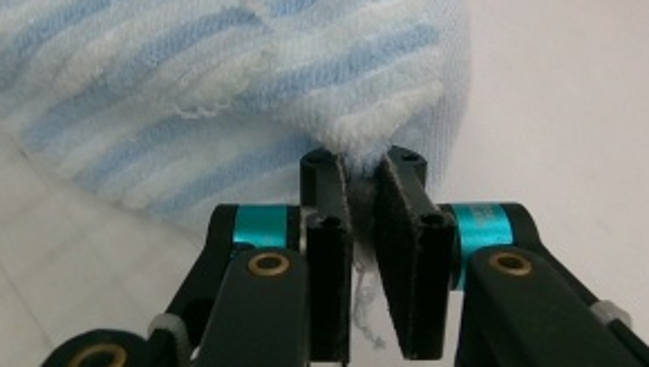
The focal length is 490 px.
Which one's nearer, the spot at 556,189 or the spot at 374,25?
The spot at 374,25, it seems.
What's the z-distance of the spot at 278,92 from the camera? Give it in millimeters. No need to be exact.
About 120 millimeters from the camera.
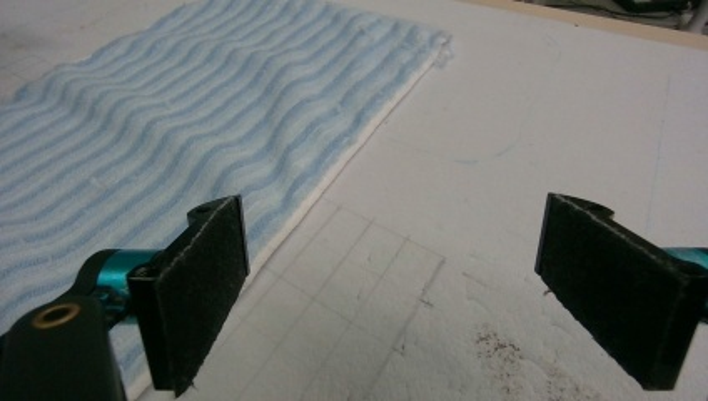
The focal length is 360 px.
Which one's nearer, the spot at 20,189 or the spot at 483,363?
The spot at 483,363, it seems.
What's the z-distance of the spot at 662,146 from the camera? Give it in millimeters. No need to be exact.
About 205 millimeters from the camera.
